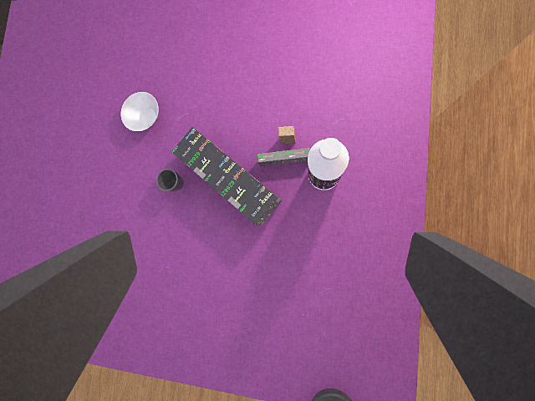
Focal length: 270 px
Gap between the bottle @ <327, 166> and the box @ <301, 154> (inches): 0.3
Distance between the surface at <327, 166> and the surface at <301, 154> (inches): 5.7
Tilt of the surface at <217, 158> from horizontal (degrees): 0
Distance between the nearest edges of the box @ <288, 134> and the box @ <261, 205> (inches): 3.8
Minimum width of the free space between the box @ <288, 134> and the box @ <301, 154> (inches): 1.0
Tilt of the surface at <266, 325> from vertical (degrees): 90
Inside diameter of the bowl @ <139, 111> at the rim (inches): 3.6
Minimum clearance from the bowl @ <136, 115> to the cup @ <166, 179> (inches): 4.4
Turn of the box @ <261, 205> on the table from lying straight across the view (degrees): 40
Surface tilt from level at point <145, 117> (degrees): 0
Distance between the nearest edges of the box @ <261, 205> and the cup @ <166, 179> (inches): 1.2
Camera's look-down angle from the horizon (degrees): 79
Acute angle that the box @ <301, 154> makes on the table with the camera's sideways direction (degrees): 4
